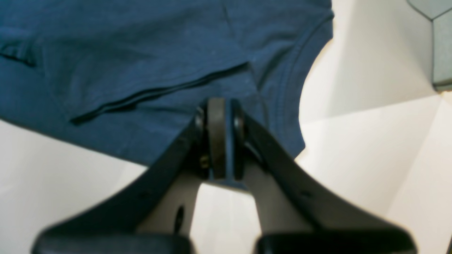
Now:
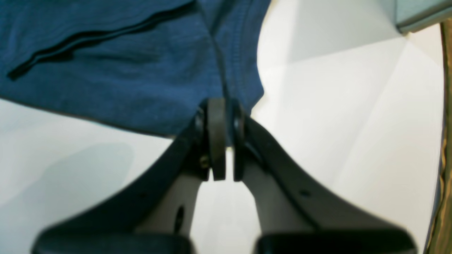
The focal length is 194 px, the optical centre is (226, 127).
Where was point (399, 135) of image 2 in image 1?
[434, 193]
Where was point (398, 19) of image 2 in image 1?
[435, 78]
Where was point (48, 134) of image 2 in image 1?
[105, 177]
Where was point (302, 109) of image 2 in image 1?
[339, 163]
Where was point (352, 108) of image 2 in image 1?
[388, 163]
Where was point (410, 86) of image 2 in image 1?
[445, 144]
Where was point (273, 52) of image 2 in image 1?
[314, 107]
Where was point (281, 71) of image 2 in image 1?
[320, 126]
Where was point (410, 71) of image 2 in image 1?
[445, 128]
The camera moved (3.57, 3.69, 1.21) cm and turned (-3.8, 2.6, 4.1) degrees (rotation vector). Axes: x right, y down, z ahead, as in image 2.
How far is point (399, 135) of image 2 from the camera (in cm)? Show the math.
In image 1: (434, 193)
Lens distortion: too large to triangulate
Estimated depth ≈ 23.5 cm
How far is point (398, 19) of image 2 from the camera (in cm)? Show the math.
In image 1: (435, 78)
Lens distortion: small
With the camera's turn undone = (435, 78) rotated by (3.8, -2.6, -4.1) degrees = (417, 52)
Shift in y = 52 - 19 = 33 px
Pixels from centre = 52 - 127 = -75 px
Depth = (focal length × move down - pixels from centre × move ahead) / shift = (194 × 3.69 - (-75) × 1.21) / 33 = (715.86 - (-90.75)) / 33 = 806.61 / 33 = 24.4 cm
